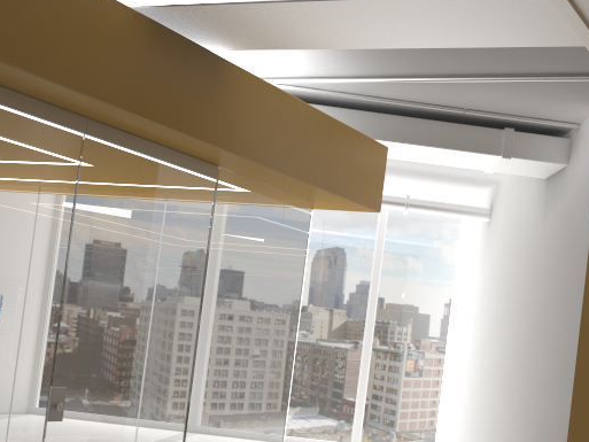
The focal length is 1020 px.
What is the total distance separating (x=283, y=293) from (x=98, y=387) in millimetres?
2730

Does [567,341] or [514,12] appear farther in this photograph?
[567,341]

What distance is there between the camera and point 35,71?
640 centimetres

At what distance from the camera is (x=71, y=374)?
24.7ft

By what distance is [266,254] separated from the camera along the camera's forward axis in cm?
976

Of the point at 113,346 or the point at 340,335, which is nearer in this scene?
the point at 113,346

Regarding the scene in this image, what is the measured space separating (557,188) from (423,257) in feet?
21.6

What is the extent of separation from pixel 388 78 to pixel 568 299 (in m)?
2.90

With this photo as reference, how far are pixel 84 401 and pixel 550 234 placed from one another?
6004mm

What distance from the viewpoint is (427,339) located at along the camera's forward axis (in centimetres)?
1777

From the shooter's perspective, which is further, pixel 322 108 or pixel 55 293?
pixel 322 108

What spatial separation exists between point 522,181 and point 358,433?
6.24 meters

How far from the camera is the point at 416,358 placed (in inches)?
698

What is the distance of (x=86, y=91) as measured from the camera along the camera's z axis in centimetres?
681

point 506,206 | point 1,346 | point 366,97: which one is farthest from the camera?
point 506,206

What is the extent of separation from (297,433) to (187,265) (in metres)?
9.54

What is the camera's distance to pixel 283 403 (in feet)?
33.4

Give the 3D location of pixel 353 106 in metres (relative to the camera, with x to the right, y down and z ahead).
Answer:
(0.66, -1.27, 11.44)

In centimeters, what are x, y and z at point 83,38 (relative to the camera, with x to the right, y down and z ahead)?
(-136, -117, 676)

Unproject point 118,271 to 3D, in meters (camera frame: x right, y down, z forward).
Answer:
(-1.35, 0.39, 7.93)

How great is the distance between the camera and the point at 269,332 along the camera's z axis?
9.87m

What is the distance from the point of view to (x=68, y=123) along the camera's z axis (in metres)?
7.38

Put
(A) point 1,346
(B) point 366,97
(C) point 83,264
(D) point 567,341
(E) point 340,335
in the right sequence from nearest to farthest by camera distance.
1. (A) point 1,346
2. (C) point 83,264
3. (D) point 567,341
4. (B) point 366,97
5. (E) point 340,335
